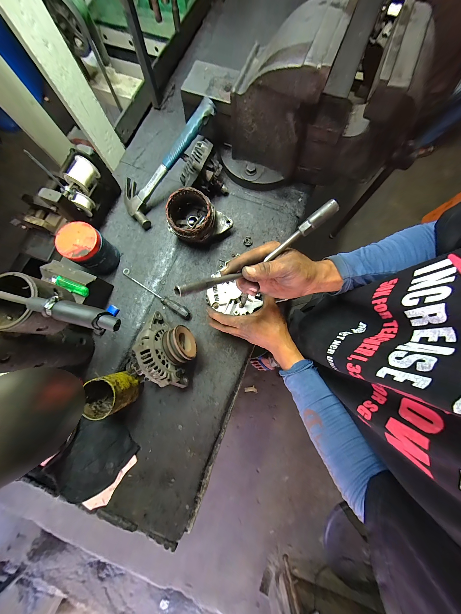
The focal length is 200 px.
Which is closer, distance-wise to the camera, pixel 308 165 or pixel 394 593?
pixel 394 593

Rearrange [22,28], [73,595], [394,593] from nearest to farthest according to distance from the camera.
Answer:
1. [394,593]
2. [22,28]
3. [73,595]

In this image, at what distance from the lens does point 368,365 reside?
0.217 metres

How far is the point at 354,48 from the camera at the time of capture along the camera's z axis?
697 mm

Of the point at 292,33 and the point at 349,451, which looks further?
the point at 292,33

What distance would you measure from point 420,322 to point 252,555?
1723mm

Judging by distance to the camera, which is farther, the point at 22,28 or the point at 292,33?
the point at 22,28

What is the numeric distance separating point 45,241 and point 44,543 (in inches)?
83.87

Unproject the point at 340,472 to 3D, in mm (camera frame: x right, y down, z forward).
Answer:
(149, 225, 267)

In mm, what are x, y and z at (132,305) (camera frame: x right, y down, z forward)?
(-260, -4, 523)

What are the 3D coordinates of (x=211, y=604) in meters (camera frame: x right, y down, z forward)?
(-0.105, 1.680, 1.109)

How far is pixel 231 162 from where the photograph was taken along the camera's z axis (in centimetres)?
58.0

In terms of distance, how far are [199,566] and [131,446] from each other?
1.376 meters

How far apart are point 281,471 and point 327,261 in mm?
1424

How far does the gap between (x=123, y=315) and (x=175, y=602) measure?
7.015 ft

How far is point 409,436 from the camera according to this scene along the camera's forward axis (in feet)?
0.574

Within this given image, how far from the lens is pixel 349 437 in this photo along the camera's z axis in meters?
0.279

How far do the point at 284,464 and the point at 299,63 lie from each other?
5.434 ft

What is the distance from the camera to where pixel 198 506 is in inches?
18.04

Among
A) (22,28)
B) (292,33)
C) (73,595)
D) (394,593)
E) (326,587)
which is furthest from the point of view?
(73,595)

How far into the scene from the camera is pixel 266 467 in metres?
1.215

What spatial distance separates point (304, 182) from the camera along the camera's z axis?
585 mm

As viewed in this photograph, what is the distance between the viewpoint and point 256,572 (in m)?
1.126
